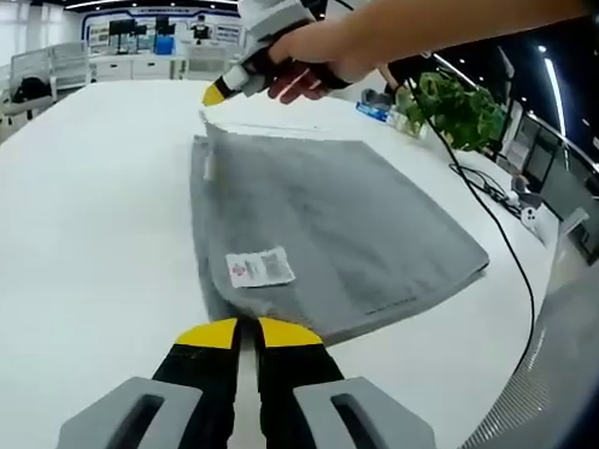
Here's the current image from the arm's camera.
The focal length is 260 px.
Depth estimate for the spot at pixel (348,75), please. -> 21.2 centimetres
Give the depth of the spot at pixel (111,308) relative to the camera. -> 13.0 centimetres
What distance is the spot at pixel (198,69) from the camera at? -> 216.7 centimetres
